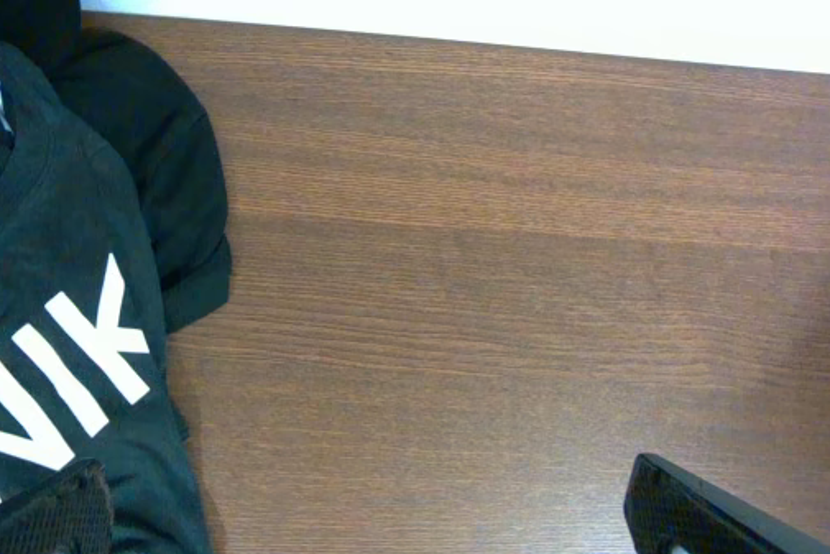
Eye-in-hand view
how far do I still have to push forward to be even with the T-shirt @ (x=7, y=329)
About 0.222 meters, forward only.

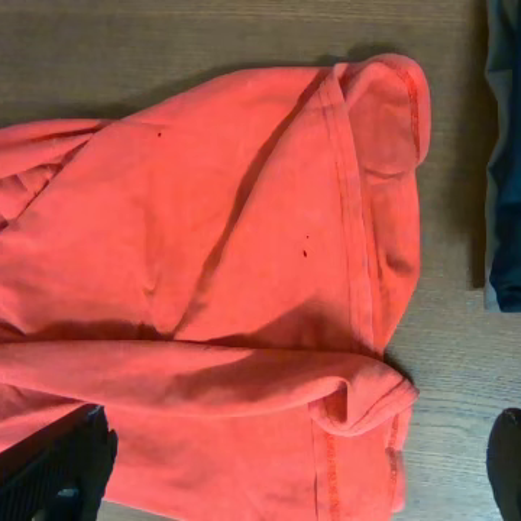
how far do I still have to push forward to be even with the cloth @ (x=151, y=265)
About 0.224 meters, forward only.

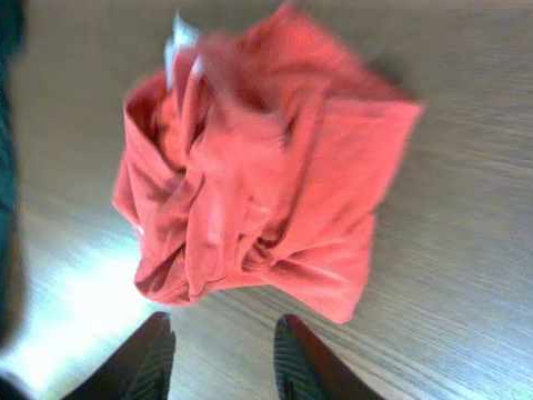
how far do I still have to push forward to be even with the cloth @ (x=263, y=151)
About 0.132 meters, forward only.

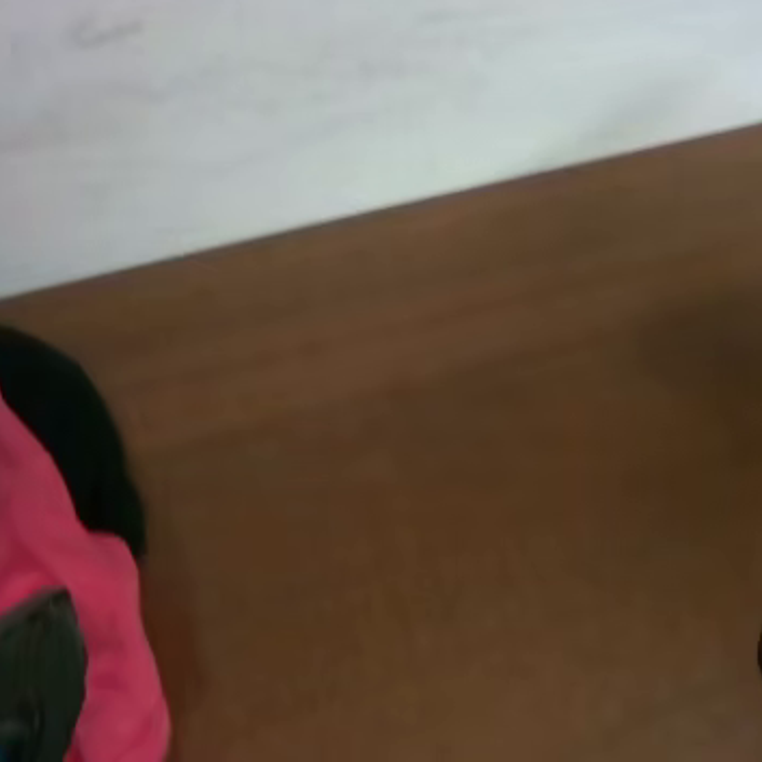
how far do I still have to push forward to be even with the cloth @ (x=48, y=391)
About 0.316 meters, forward only.

